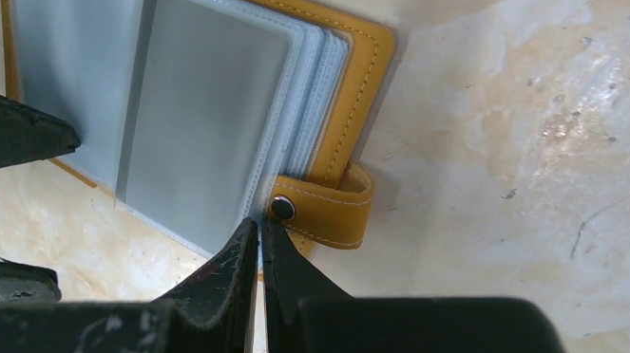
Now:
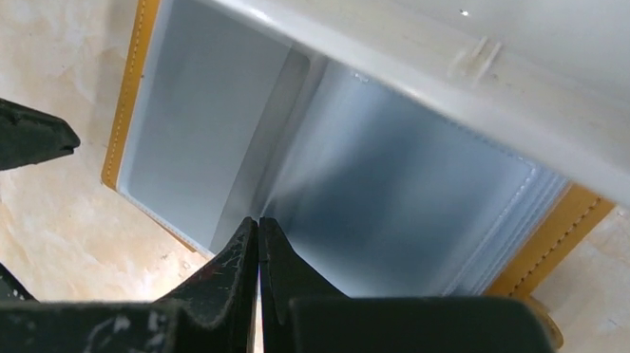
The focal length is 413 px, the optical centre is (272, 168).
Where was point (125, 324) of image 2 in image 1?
on the gripper
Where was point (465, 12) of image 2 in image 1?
out of view
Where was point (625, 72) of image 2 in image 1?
out of view
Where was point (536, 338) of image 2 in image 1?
on the gripper
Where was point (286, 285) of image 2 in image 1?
on the gripper
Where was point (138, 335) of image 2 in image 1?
on the gripper
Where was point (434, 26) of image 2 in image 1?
out of view
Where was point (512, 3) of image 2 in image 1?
out of view
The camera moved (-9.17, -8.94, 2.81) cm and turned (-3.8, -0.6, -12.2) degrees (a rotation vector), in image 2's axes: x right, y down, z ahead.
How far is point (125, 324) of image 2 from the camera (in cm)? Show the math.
In image 1: it moves with the camera, so can't triangulate
Depth by eye ≈ 3.2 cm
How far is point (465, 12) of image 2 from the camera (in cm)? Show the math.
In image 1: out of view, so can't triangulate
Depth by eye ≈ 10.7 cm
